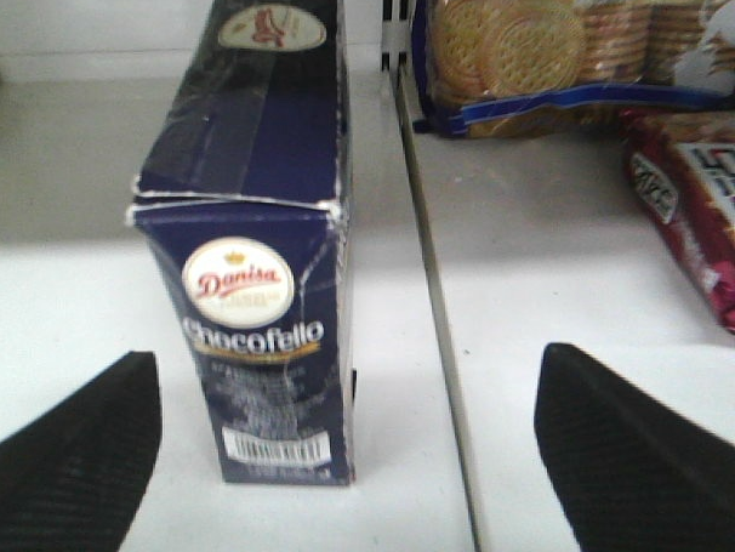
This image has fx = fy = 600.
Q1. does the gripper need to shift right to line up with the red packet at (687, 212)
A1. Yes

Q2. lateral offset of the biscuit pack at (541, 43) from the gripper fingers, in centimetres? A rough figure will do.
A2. Right: 10 centimetres

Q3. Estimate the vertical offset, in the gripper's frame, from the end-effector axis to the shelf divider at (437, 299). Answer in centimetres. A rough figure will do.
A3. Down: 5 centimetres

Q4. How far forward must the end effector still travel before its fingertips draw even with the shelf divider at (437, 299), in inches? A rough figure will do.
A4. 5 inches

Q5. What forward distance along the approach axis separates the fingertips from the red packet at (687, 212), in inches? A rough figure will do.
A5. 5 inches

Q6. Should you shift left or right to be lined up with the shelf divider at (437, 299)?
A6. Right

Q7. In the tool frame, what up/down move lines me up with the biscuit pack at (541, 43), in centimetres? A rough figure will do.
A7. Up: 6 centimetres

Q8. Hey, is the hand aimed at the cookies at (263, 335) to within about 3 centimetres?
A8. Yes

